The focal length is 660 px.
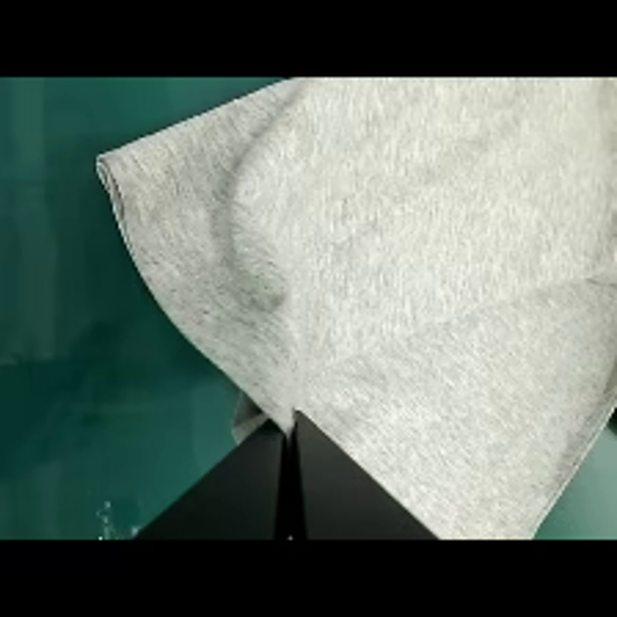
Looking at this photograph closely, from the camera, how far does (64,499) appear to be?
8.69 inches

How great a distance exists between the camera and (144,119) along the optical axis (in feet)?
0.75

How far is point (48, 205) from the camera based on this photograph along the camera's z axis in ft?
0.70

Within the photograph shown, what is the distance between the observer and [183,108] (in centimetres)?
23.6

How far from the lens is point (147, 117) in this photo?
0.23 metres

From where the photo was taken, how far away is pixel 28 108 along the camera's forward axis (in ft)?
0.70
